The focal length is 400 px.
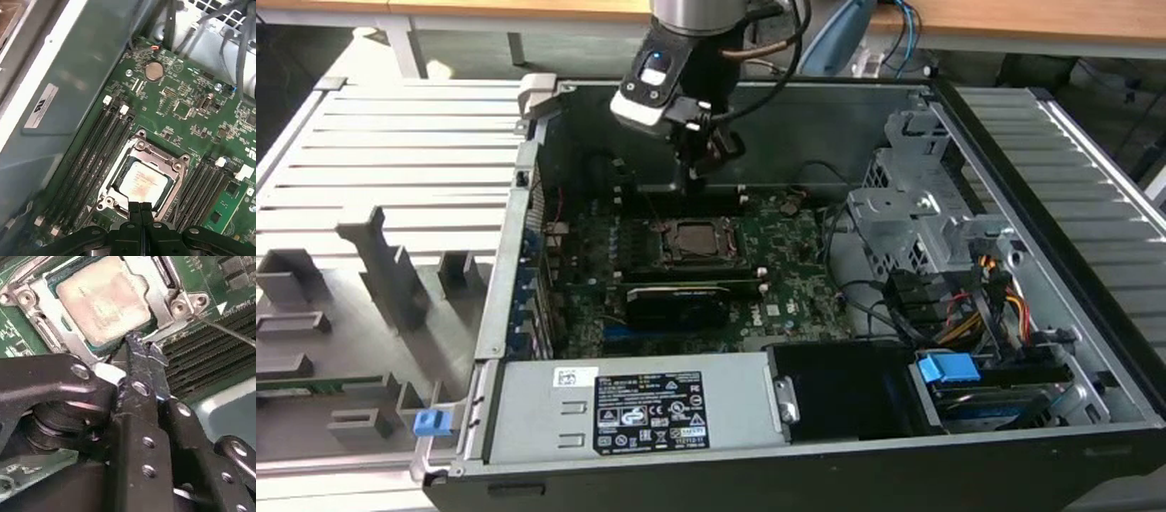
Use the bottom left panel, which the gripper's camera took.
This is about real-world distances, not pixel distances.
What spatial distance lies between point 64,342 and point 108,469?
153 mm

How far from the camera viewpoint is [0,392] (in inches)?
3.38

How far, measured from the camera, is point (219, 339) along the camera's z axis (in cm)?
23.7

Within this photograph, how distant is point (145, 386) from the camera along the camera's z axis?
0.418ft

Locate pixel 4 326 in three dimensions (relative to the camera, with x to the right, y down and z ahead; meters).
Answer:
(-0.072, -0.033, 0.228)

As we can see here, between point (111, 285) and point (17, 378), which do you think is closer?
point (17, 378)

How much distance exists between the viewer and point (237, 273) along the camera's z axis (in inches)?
8.42

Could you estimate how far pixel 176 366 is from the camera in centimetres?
24.7

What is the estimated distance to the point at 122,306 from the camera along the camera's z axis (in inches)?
8.52

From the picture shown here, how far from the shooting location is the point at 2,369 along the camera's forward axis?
0.094m

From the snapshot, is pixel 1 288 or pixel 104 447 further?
pixel 1 288

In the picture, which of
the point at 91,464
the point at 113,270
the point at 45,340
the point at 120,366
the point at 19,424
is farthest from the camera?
the point at 45,340

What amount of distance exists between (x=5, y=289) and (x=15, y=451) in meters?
0.139

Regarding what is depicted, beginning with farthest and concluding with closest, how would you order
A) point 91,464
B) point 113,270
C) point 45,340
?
point 45,340 > point 113,270 > point 91,464

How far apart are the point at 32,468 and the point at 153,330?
5.42 inches

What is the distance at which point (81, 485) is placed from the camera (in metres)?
0.078

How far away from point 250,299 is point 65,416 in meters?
0.157

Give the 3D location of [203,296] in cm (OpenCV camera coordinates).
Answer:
(4.1, -4.8, 22.3)

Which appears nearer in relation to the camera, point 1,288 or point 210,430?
point 1,288

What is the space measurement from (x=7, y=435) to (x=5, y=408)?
10mm

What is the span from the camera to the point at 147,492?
0.248ft

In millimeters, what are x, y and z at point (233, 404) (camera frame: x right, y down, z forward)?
(66, 13, 253)

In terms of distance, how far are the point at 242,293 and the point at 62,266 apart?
0.328 feet
